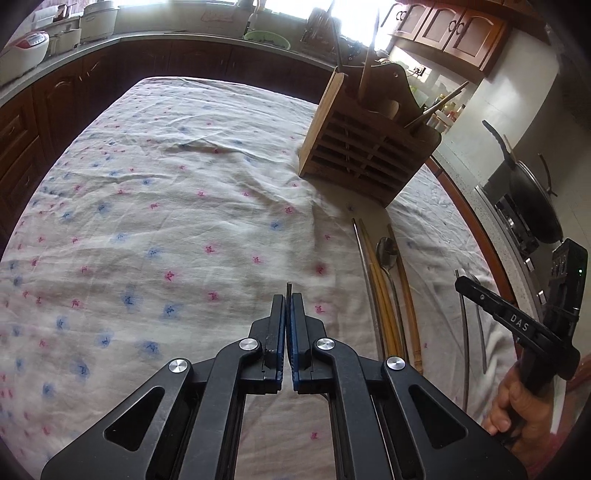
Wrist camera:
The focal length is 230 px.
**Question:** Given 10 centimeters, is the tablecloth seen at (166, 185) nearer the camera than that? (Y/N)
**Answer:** N

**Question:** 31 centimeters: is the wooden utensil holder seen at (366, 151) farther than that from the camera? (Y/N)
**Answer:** N

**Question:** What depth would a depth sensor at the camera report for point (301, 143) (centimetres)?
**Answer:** approximately 33.1 centimeters

